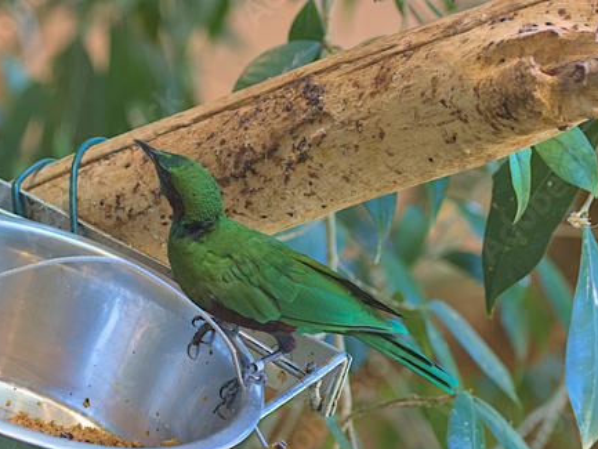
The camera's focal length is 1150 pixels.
the depth at the green leaf at (593, 344)? No need to be exact. Say it as you would aloud.
sixty-one centimetres
the depth at pixel (156, 373)? No need to be exact. Say it as you would aloud.
fifty-three centimetres
the depth at the green bird? No need to be exact. Say it as you would aloud.
fifty-two centimetres
the depth at pixel (113, 230)? No need to be exact. Say it as you would aloud.
sixty centimetres
